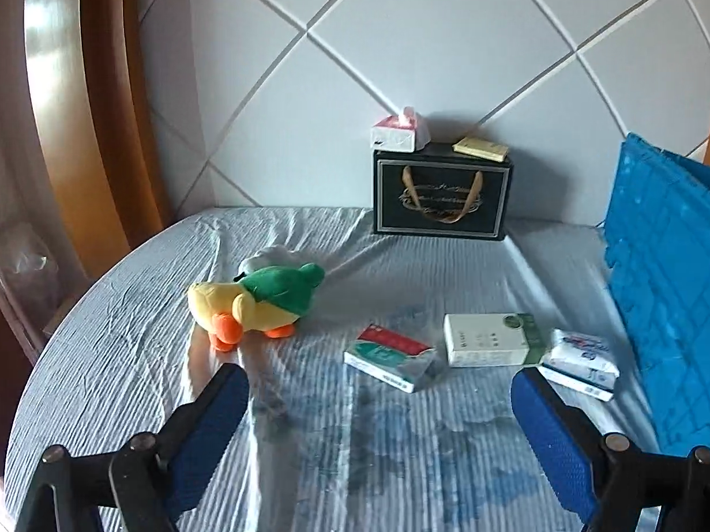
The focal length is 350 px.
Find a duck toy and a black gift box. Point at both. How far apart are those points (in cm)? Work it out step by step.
Duck toy: at (270, 298), depth ≈ 46.1 cm
Black gift box: at (436, 191), depth ≈ 69.1 cm
Gap across the image ≈ 32.8 cm
Depth gap = 69.1 − 46.1 = 23.0 cm
Distance = √(gap across the image² + depth gap²) = √(32.8² + 23.0²) = 40.1 cm
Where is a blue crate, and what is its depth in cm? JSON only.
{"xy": [673, 300], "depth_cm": 31.6}
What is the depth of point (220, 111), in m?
0.752
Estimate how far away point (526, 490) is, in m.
0.322
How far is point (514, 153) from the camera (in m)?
0.750
